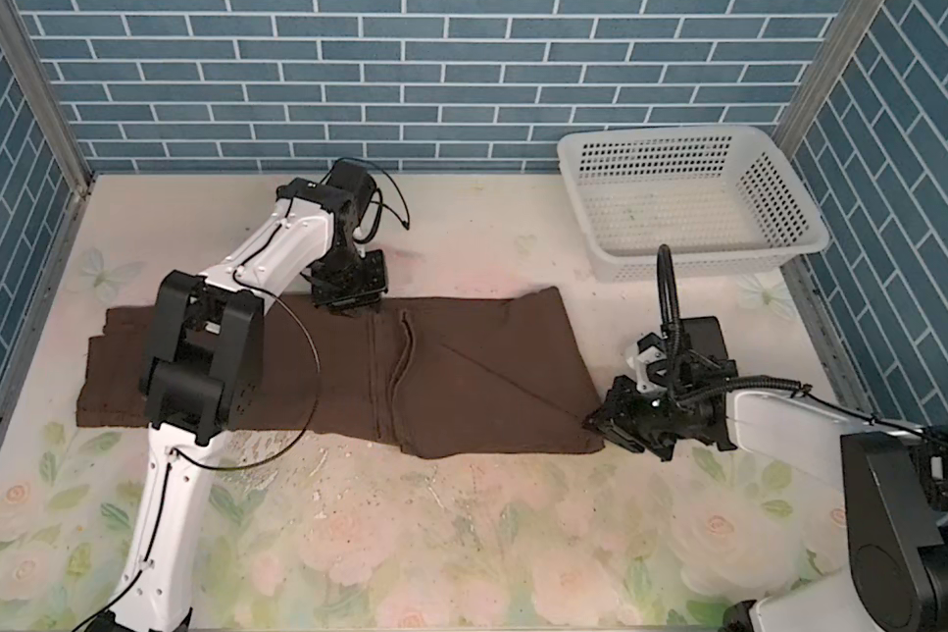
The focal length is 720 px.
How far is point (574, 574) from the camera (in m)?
0.83
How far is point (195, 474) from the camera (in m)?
0.63
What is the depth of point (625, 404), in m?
0.85
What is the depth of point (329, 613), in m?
0.80
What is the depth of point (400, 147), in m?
1.22
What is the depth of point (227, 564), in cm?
83.8
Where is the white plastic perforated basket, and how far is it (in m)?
(651, 203), 1.199 m
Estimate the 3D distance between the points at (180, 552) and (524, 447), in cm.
44.6
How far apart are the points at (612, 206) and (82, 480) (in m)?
0.88
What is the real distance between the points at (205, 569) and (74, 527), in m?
0.17
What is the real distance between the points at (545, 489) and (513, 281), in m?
0.32
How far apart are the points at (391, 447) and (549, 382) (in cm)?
23.0
